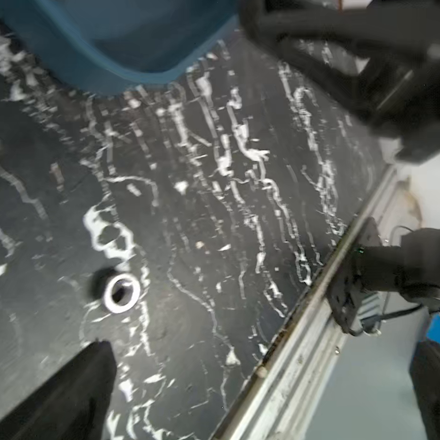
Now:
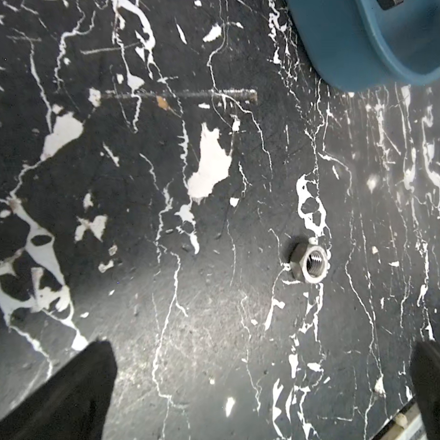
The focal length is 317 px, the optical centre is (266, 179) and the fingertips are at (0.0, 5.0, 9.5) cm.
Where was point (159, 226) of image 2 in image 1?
out of view
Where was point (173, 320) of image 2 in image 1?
out of view
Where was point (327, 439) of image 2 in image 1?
[184, 430]
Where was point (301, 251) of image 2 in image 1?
[103, 286]
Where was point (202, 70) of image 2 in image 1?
out of view
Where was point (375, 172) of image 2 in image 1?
[183, 173]
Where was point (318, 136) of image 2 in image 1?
[101, 161]
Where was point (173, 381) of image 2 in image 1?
out of view
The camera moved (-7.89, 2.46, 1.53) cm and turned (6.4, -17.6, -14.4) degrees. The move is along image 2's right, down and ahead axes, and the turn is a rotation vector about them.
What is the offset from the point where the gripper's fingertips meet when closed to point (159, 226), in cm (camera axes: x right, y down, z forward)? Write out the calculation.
In image 1: out of view, so can't triangulate
Estimated depth ≈ 16.6 cm
Right of the camera ≈ -5.6 cm
Down from the camera ≈ 2.3 cm
Offset = (right, down, depth) − fingertips = (-5.6, 2.3, 16.6) − (0.0, 5.0, 9.5) = (-5.6, -2.7, 7.1) cm
Between the fingers? no
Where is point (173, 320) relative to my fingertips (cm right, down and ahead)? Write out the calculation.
In image 1: out of view, so can't triangulate
Estimated depth ≈ 16.7 cm
Right of the camera ≈ -4.9 cm
Down from the camera ≈ 7.0 cm
Offset = (right, down, depth) − fingertips = (-4.9, 7.0, 16.7) − (0.0, 5.0, 9.5) = (-4.9, 2.0, 7.2) cm
Between the fingers? no
